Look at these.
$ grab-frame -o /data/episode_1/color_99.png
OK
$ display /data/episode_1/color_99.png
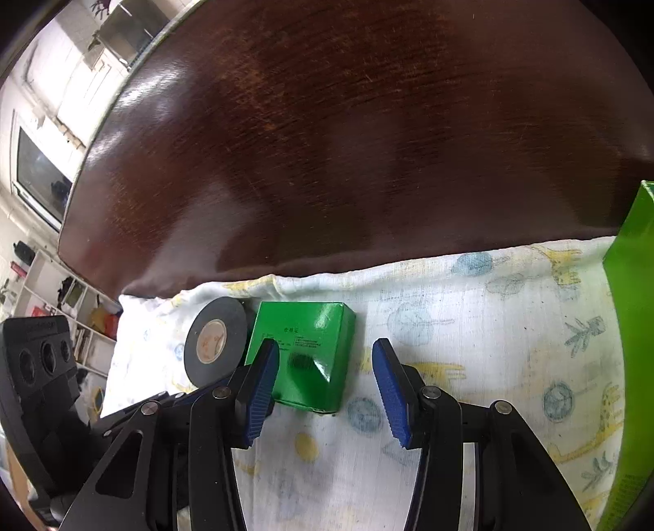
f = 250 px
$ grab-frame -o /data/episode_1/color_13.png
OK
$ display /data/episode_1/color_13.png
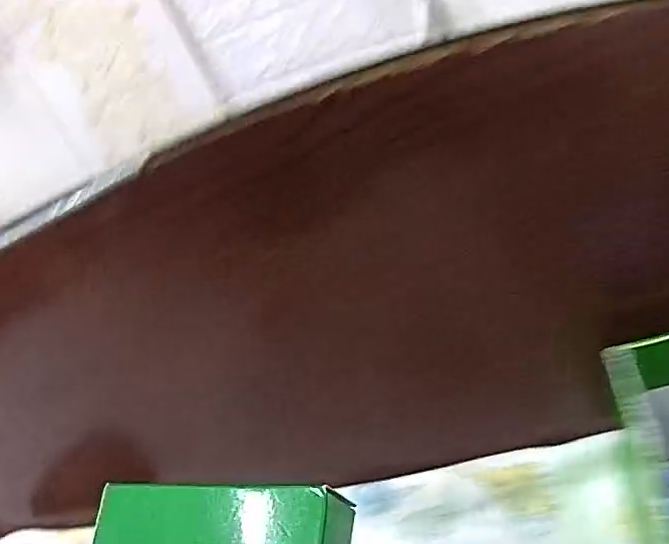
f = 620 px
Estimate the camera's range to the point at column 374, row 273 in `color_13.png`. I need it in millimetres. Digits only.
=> 183
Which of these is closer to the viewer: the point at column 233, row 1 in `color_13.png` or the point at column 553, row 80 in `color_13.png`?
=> point at column 553, row 80 in `color_13.png`
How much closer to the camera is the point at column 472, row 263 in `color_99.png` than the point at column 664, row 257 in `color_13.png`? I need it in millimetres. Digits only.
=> 61
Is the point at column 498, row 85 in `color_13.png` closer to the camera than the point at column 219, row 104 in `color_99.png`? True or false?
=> False
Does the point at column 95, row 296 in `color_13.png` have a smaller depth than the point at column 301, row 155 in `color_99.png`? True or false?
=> False
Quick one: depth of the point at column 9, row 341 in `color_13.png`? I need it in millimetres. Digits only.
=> 202
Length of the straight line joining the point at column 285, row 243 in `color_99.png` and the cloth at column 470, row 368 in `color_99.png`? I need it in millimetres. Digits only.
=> 117
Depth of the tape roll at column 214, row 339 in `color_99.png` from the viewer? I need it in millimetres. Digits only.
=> 166
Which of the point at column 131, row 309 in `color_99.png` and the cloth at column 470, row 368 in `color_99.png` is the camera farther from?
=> point at column 131, row 309 in `color_99.png`
